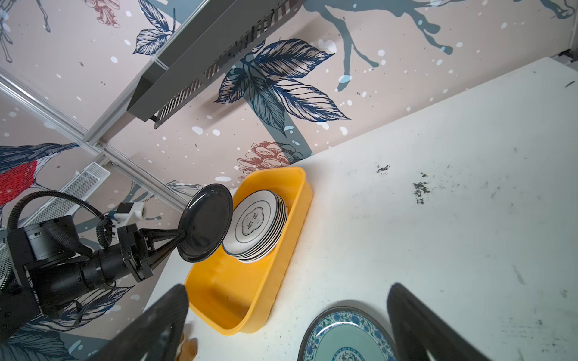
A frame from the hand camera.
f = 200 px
fingertips—the teal patterned plate seen at column 344, row 335 distance? Round it. Tell me briefly.
Answer: 11 inches away.
